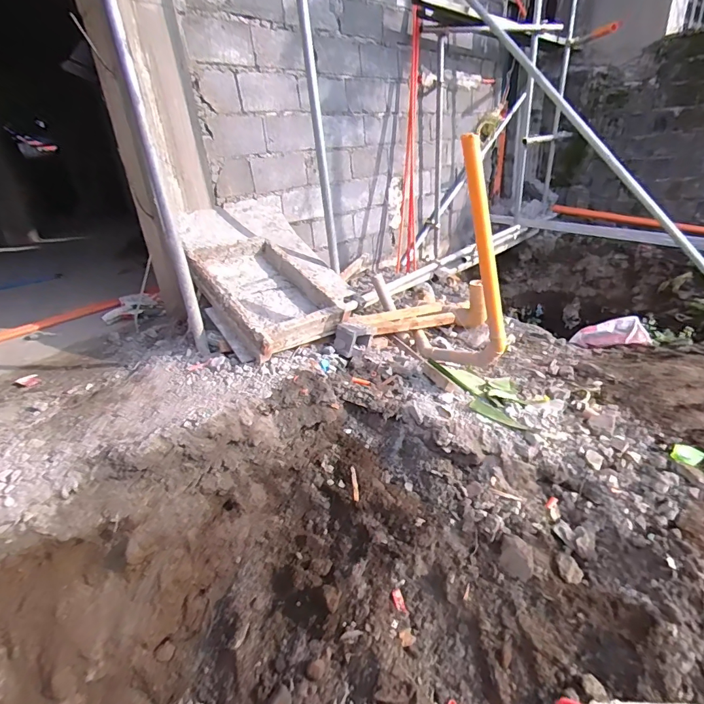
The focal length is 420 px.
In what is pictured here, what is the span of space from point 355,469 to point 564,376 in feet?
3.922

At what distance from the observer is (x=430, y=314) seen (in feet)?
7.289

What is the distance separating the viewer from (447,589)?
1279 mm

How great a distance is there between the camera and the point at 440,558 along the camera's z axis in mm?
1325

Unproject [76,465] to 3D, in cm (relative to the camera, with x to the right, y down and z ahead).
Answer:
(-75.0, 30.9, 113.9)

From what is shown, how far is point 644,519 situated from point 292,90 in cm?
247.1

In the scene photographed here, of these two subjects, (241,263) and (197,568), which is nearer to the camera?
(197,568)

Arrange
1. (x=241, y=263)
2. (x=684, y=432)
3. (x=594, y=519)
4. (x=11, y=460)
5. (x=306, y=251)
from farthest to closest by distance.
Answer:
(x=306, y=251), (x=241, y=263), (x=684, y=432), (x=594, y=519), (x=11, y=460)

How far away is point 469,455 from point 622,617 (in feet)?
2.014

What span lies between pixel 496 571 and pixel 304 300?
129.0 centimetres

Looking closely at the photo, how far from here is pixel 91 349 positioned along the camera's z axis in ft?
7.008

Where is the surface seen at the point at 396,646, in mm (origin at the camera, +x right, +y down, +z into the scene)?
(129, 860, 1222)

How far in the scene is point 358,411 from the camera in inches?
64.47

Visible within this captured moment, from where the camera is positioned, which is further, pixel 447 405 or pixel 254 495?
pixel 447 405

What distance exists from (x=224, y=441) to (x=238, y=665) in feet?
2.059

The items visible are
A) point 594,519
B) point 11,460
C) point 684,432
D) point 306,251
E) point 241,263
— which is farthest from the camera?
point 306,251

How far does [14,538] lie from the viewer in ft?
3.437

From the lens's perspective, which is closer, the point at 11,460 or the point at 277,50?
the point at 11,460

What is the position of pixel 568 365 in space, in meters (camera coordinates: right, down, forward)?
(1.104, 0.068, 2.133)

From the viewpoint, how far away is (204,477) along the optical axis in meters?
1.293

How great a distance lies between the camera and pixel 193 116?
187.2 cm

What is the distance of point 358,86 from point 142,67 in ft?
4.448

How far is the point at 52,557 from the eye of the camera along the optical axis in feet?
3.653
